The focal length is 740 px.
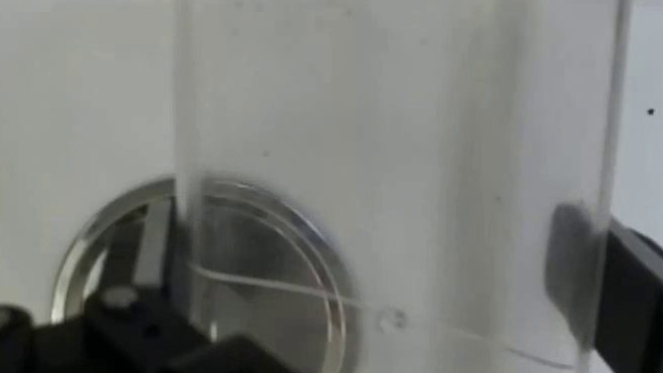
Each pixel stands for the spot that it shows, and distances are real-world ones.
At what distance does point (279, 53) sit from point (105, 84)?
0.065 m

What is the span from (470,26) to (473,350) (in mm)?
90

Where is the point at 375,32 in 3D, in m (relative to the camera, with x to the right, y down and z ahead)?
(0.011, -0.040, 0.194)

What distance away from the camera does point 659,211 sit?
0.236m

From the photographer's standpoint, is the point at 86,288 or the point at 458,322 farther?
the point at 86,288

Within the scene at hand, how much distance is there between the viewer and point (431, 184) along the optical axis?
0.205 meters

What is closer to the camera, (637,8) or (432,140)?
(432,140)

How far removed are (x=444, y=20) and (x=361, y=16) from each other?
0.069ft

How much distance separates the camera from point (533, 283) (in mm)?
213

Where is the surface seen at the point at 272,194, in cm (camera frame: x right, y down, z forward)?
(-1.7, 0.2, 20.6)

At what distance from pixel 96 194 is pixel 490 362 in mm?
129

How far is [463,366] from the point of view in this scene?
0.218 meters

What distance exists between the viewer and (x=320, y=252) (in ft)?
0.690

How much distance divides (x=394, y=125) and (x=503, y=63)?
31 mm

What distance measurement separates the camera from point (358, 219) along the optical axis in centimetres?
20.8

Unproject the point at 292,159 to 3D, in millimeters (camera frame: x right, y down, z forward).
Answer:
(-11, -8, 204)

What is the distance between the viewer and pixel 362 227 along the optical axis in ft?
0.684

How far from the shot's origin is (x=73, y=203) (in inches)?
9.16

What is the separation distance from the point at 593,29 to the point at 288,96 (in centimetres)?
7.9

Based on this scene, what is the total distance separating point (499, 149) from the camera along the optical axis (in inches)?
7.97

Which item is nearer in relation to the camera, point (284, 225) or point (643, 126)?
point (284, 225)
